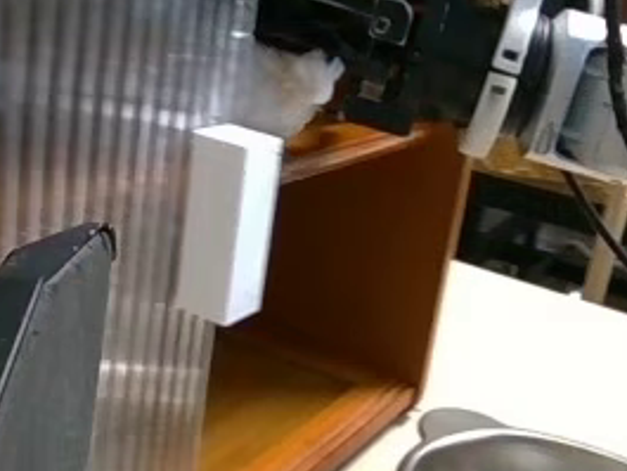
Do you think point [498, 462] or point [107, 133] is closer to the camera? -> point [107, 133]
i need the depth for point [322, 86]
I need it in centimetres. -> around 36.2 centimeters
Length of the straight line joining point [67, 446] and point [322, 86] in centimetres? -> around 28.2 centimeters
